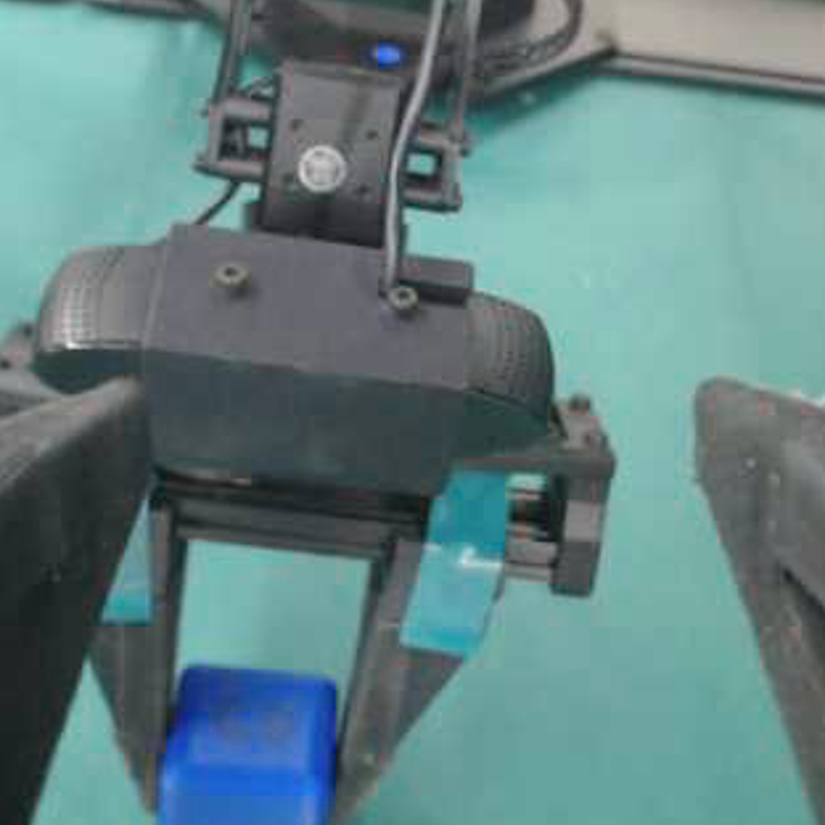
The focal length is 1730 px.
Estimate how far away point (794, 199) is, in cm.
69.6
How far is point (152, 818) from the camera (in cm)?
43.0
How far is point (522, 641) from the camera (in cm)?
49.9
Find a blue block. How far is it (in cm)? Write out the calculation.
Position in the image: (247, 760)
Edges: (162, 769), (333, 786)
Apparent size = √((333 − 162)² + (786 − 769)²) = 172 px
True size ≈ 3.8 cm
Depth = focal length × true size / apparent size = 1730 × 3.8 / 172 = 38.2 cm
